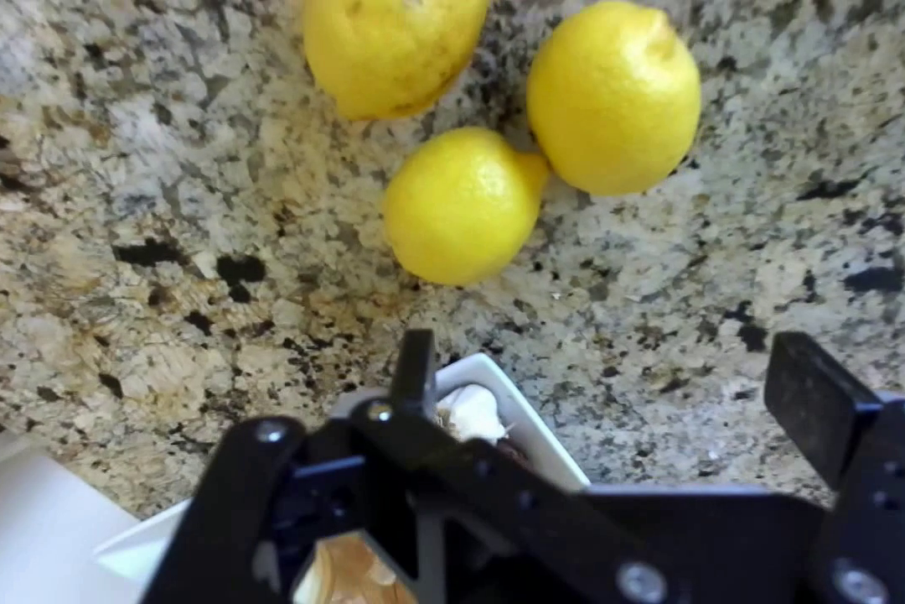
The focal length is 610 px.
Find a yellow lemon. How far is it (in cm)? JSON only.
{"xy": [387, 47], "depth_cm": 18.6}
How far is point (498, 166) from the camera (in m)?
0.226
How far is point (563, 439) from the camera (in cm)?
37.1
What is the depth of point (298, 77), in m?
0.246
